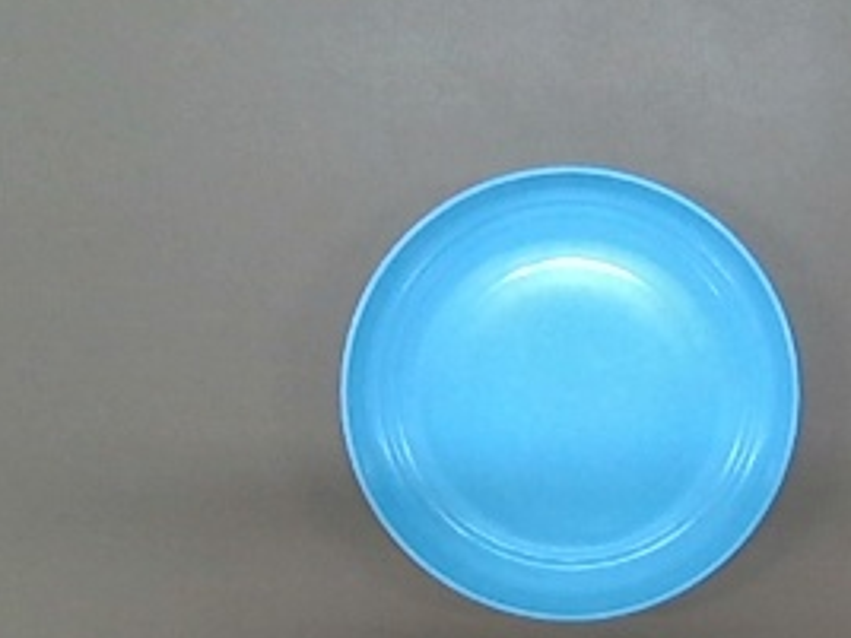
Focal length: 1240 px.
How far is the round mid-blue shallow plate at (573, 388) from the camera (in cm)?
53.5
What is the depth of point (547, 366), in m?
0.547
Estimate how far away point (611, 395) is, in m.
0.548
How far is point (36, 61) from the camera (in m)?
0.531
